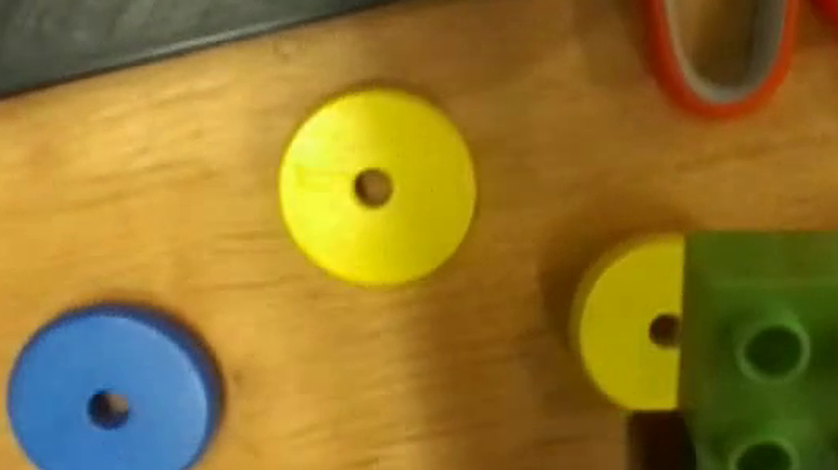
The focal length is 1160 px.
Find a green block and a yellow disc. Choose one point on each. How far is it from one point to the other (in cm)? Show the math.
Green block: pixel (810, 305), depth ~ 14.4 cm
Yellow disc: pixel (374, 167), depth ~ 21.7 cm
Difference across the image ~ 7.3 cm
Depth difference = 21.7 - 14.4 = 7.3 cm
Distance = sqrt(difference across the image**2 + depth difference**2) = sqrt(7.3**2 + 7.3**2) = 10.3 cm
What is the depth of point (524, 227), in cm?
23.4
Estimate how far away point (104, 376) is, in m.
0.22
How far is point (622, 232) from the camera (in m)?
0.24
